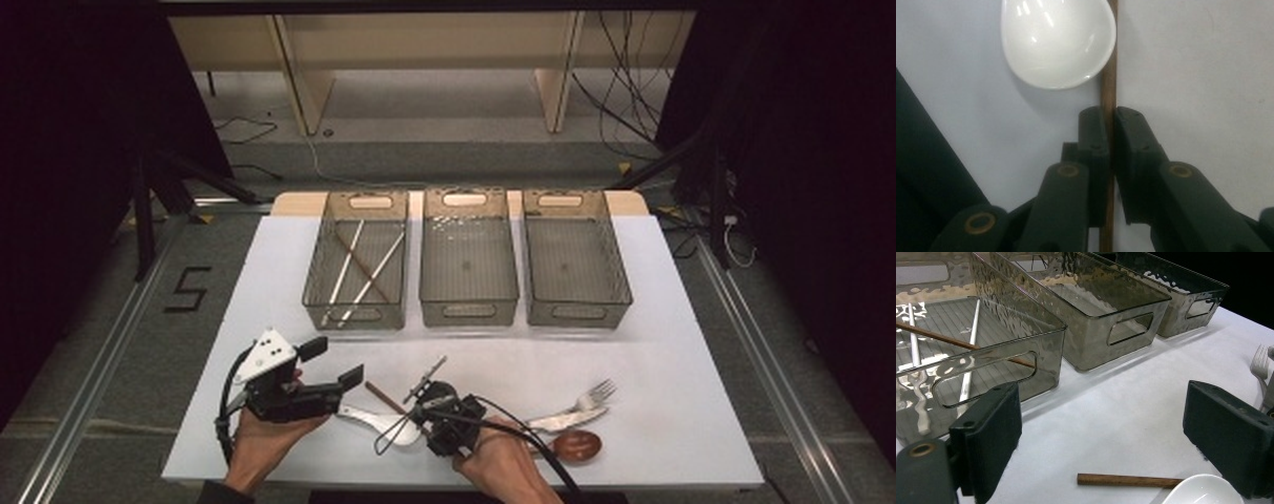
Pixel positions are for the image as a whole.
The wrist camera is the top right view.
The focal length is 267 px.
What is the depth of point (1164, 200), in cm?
6.2
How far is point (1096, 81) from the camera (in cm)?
11.2
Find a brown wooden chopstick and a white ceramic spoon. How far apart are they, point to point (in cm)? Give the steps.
Brown wooden chopstick: at (1109, 87), depth ≈ 10.7 cm
White ceramic spoon: at (1058, 22), depth ≈ 10.3 cm
Difference in the image plane ≈ 3.2 cm
Depth difference = 10.7 - 10.3 = 0.4 cm
Straight-line distance = √(difference in the image plane² + depth difference²) = √(3.2² + 0.4²) = 3.2 cm
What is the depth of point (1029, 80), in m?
0.09
